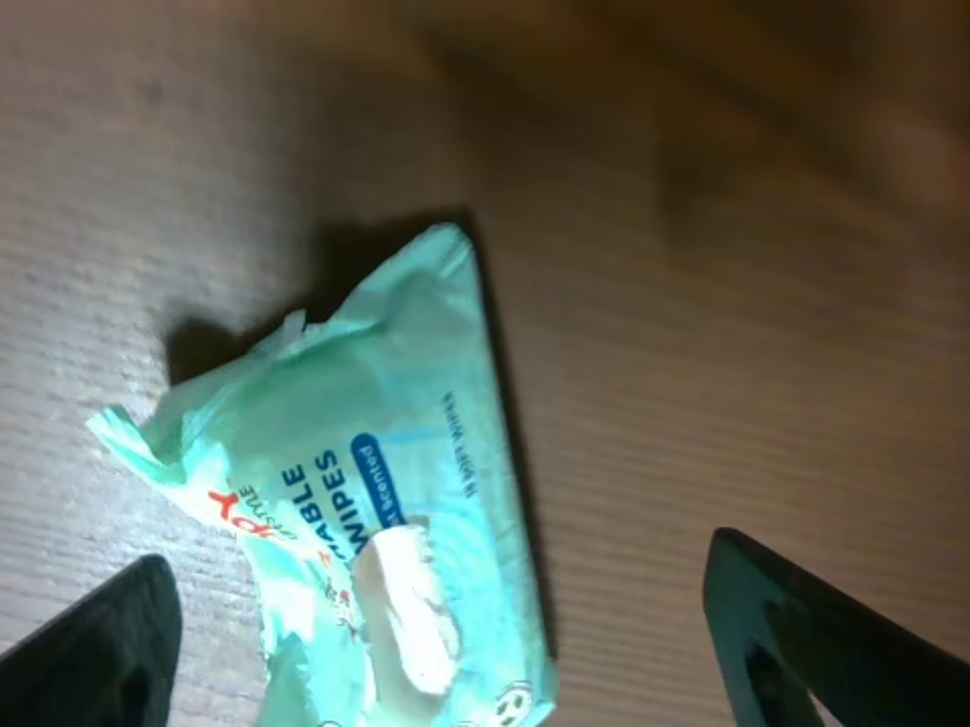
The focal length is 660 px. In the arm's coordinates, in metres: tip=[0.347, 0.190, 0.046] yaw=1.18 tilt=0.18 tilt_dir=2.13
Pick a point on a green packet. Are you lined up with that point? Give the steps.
Green packet: at (330, 451)
Where the gripper would land: (410, 518)
Offset right in the image: about -0.014 m
Offset up in the image: about 0.014 m
Image right, in the arm's axes = (cos(yaw), sin(yaw)) = (cos(1.18), sin(1.18)) = (0.381, 0.925)
Image up, in the arm's axes = (-sin(yaw), cos(yaw)) = (-0.925, 0.381)
Move = offset right * image right + offset up * image up = -0.014 * (0.381, 0.925) + 0.014 * (-0.925, 0.381) = (-0.018, -0.008) m
New position = tip + move = (0.347, 0.190) + (-0.018, -0.008) = (0.329, 0.182) m
Length of the move = sqrt((-0.018)^2 + (-0.008)^2) = 0.01970 m
Lined up (within 0.02 m)? 0.01970 < 0.02, so yes
